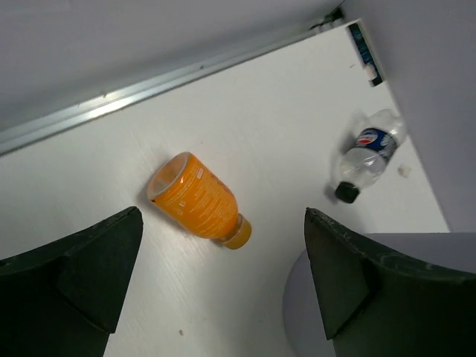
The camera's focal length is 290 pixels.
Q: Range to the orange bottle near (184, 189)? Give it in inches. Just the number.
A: 11
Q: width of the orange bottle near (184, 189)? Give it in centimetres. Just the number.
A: 6
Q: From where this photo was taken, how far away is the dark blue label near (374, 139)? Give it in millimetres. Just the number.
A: 412
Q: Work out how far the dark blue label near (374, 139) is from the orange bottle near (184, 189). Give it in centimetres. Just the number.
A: 29
